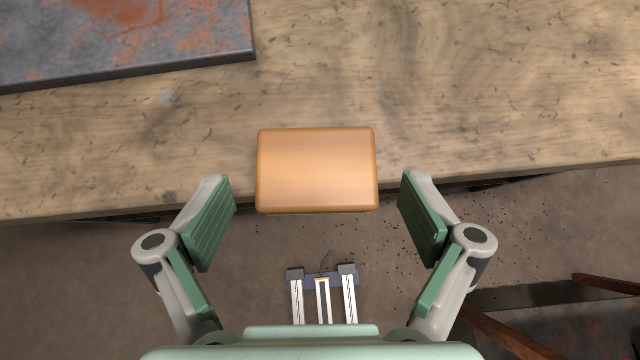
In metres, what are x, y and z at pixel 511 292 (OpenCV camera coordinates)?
(0.759, 0.446, 0.979)

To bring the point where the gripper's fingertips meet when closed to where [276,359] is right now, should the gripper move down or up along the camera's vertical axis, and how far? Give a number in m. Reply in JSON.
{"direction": "down", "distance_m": 0.029}

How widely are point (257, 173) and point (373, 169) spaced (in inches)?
2.58

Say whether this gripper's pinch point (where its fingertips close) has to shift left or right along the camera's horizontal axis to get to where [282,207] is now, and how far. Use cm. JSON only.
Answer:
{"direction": "left", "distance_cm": 1.8}

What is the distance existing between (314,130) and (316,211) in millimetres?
47

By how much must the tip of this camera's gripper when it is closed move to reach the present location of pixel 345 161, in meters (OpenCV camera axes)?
(0.017, -0.017, 0.004)

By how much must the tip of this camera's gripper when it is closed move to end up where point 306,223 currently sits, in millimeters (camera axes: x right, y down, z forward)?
(-54, 176, 900)

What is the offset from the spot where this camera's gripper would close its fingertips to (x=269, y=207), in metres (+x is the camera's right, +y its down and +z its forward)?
(-0.025, 0.009, -0.001)

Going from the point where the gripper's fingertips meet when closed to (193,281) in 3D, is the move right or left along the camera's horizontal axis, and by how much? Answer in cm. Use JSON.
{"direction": "left", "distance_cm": 3.8}

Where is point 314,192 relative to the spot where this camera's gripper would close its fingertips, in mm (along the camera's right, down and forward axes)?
(-1, 1, 0)

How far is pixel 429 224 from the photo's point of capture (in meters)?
0.100

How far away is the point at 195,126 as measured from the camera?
0.600 ft

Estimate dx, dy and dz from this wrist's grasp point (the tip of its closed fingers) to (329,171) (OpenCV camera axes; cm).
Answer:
(0.8, -1.1, 0.3)

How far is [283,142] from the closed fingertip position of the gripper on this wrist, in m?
0.034

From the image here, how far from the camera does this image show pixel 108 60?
0.181 metres

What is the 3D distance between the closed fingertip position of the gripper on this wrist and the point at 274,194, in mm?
23

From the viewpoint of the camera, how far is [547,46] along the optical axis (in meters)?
0.193

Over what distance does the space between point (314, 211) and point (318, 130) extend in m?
0.047

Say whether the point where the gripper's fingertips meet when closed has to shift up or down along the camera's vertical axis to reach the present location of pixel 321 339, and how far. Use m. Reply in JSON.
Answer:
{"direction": "down", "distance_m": 0.029}

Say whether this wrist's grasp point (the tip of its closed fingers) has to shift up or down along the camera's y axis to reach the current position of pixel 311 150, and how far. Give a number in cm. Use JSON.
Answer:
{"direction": "up", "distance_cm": 2.3}
